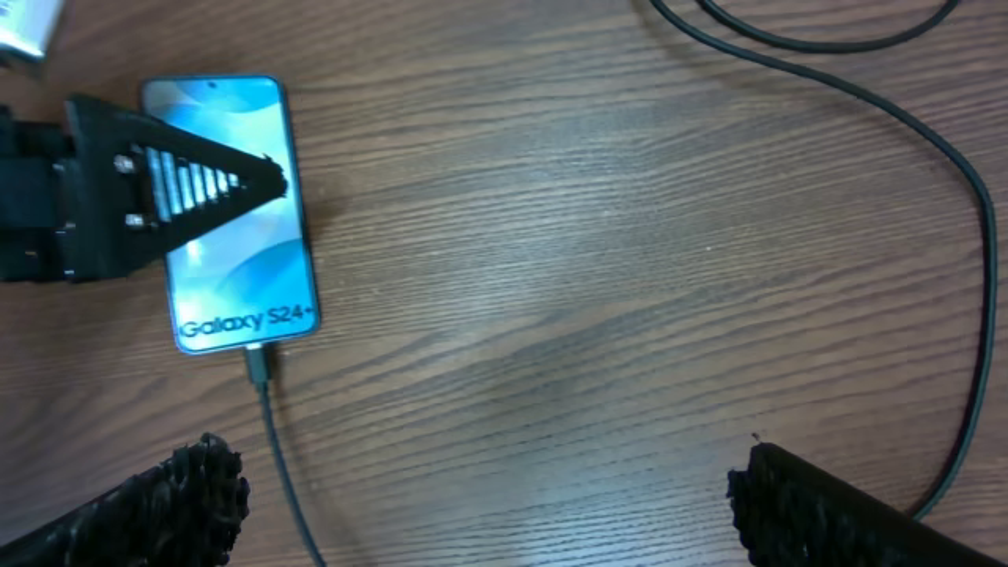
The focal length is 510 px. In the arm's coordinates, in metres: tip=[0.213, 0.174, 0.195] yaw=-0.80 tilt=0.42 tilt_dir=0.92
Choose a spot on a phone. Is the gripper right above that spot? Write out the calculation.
Phone: at (243, 300)
Where the gripper would land: (524, 338)
Gap right in the picture ≈ -0.168 m
Gap up in the picture ≈ 0.021 m
Picture right, in the arm's axes = (cos(yaw), sin(yaw)) = (cos(-0.80), sin(-0.80)) = (0.697, -0.717)
Picture up, in the arm's axes = (-sin(yaw), cos(yaw)) = (0.717, 0.697)
Move = gap right × picture right + gap up × picture up = -0.168 × (0.697, -0.717) + 0.021 × (0.717, 0.697) = (-0.102, 0.135) m
Goal = tip + move = (0.213, 0.174) + (-0.102, 0.135) = (0.111, 0.309) m
Length of the move = √((-0.102)² + 0.135²) = 0.169 m
Lined up (within 0.02 m)? 0.169 ≥ 0.02, so no
